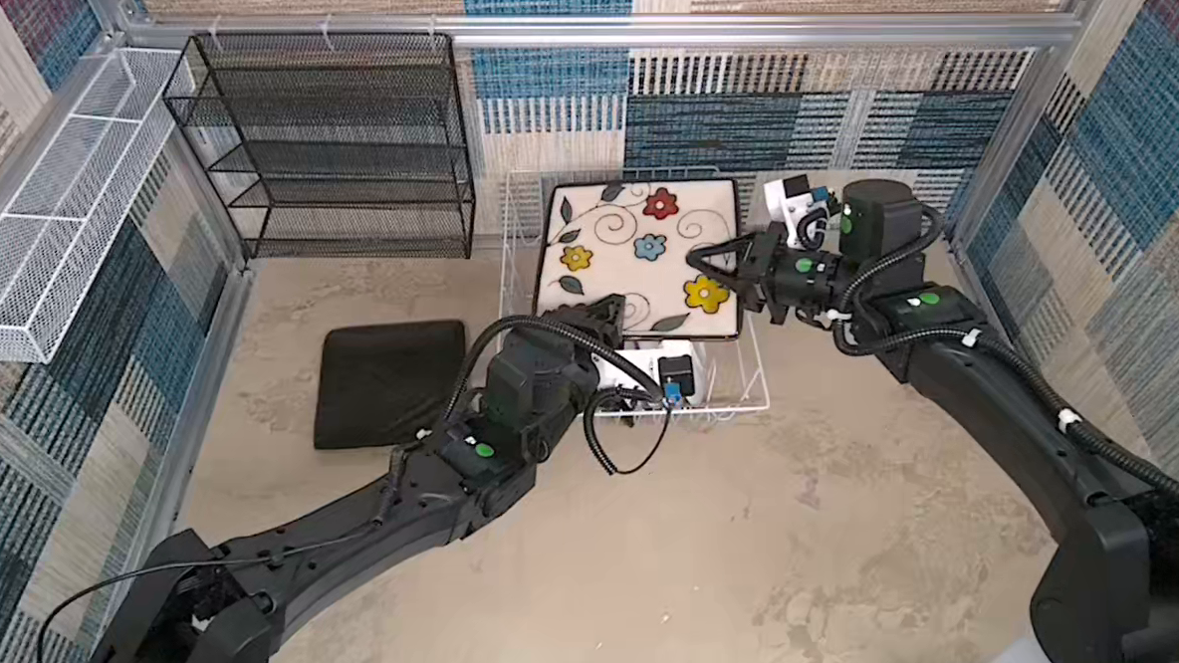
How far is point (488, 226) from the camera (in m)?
1.239
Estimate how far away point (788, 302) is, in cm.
73.3
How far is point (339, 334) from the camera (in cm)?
111.9
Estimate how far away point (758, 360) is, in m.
0.939
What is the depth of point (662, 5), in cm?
96.4
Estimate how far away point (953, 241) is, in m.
1.253
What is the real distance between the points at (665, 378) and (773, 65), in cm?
57.2
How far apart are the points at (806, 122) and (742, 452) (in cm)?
49.3
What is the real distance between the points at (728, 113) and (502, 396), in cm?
67.7
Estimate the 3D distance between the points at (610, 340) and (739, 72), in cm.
53.0
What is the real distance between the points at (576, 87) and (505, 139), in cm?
13.6
